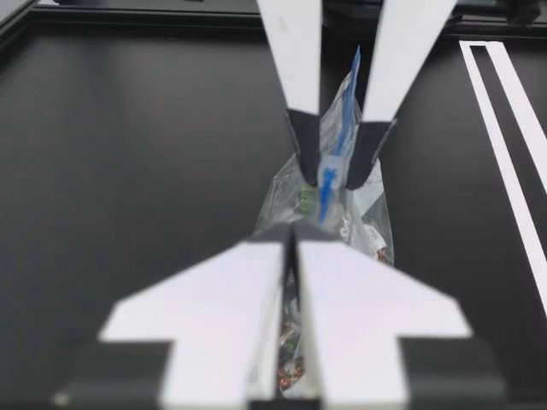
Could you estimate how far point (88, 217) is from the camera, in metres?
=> 0.38 metres
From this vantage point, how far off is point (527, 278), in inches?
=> 13 inches
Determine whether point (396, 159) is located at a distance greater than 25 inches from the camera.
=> no
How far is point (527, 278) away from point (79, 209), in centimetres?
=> 30 centimetres
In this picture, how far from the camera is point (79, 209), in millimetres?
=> 387 millimetres
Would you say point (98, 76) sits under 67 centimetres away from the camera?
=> yes
